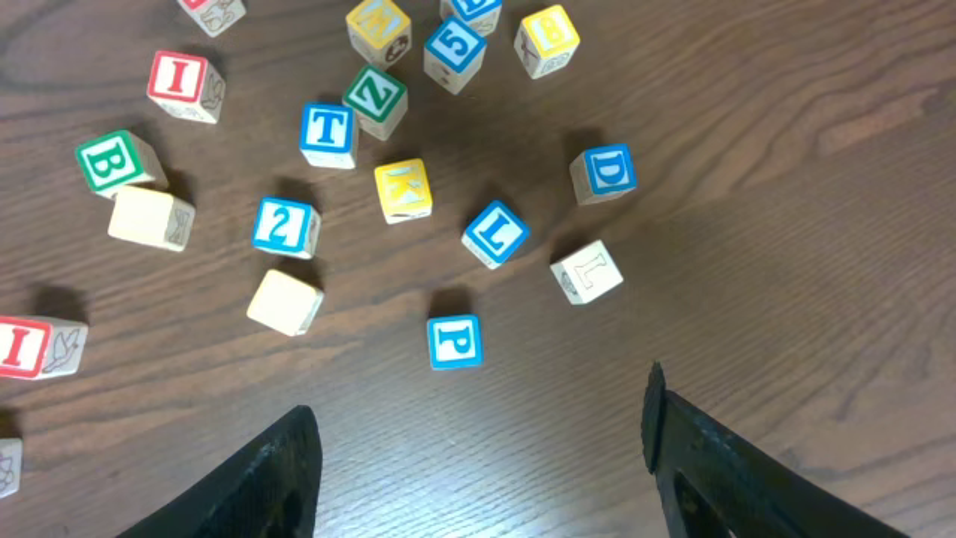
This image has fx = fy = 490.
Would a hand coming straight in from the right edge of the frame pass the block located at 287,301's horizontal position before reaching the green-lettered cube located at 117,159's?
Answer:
Yes.
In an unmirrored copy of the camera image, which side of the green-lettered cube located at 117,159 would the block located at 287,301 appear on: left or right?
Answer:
Right.
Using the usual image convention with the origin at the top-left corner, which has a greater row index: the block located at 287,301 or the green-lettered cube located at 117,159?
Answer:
The block.
